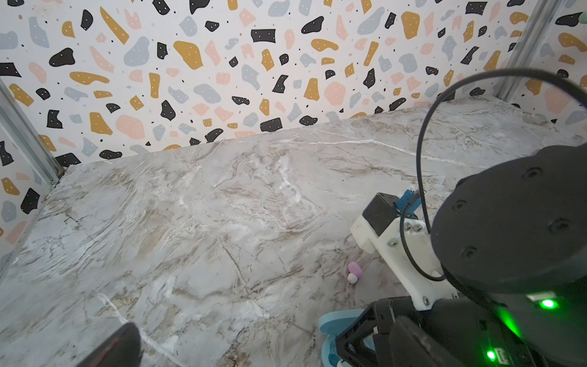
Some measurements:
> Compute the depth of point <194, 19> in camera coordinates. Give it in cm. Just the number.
48.1
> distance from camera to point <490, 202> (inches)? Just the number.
4.7
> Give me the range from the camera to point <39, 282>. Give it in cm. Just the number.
32.6
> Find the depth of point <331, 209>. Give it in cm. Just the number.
44.7
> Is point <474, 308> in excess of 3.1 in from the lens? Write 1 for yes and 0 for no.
1
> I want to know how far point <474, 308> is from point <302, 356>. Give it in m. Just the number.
0.186
